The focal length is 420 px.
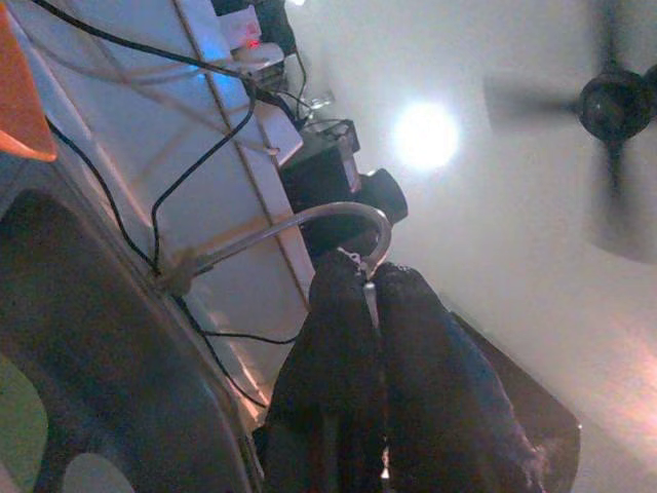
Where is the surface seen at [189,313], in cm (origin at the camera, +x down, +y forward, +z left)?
(11.2, 70.2, 24.2)

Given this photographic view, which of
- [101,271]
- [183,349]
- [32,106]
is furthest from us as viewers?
[183,349]

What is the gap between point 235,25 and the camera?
544 mm

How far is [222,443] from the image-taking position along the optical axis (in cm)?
62.5

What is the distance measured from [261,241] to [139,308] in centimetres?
21.1

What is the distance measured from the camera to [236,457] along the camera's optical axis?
615 millimetres

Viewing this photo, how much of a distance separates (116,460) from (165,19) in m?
0.58

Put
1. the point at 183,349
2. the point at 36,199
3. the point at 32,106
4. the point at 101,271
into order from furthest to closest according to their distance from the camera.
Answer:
the point at 183,349
the point at 101,271
the point at 36,199
the point at 32,106

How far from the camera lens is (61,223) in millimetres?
466

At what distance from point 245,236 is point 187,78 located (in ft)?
0.81

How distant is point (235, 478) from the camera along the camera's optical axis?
0.59 m

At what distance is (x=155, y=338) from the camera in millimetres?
599

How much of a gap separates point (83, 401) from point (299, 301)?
1.209 ft

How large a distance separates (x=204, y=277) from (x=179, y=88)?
0.987 feet

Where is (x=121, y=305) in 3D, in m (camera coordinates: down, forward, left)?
(0.078, 0.554, 0.283)

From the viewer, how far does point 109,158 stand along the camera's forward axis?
0.55 metres

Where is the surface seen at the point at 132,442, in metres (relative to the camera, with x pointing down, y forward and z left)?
(0.283, 0.598, 0.290)

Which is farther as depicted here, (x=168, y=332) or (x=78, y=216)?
(x=168, y=332)

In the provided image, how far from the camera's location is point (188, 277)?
0.57 meters

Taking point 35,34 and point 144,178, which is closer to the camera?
point 35,34

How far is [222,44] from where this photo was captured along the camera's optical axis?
19.96 inches

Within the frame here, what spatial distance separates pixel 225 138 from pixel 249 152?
39mm

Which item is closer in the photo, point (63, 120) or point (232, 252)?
point (63, 120)
